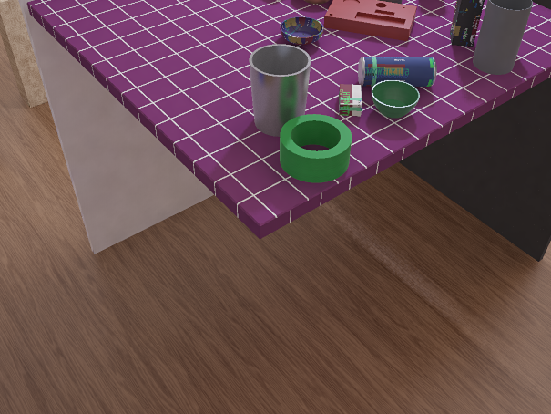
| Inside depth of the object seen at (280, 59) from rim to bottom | 11.7 cm |
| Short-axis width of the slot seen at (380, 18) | 3.1 cm |
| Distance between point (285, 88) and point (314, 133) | 8.9 cm |
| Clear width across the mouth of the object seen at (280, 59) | 8.8 cm |
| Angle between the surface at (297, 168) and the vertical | 0 degrees |
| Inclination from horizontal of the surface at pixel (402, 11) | 0 degrees |
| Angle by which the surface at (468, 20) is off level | 90 degrees |
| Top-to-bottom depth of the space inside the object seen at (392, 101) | 3.0 cm |
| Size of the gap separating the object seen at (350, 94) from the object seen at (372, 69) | 1.5 cm |
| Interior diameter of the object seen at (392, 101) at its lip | 7.8 cm |
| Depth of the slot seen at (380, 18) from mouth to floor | 0.8 cm |
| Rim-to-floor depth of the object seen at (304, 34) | 2.3 cm |
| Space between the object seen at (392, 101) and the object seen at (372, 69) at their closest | 1.5 cm |
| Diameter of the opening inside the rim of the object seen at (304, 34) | 8.3 cm |
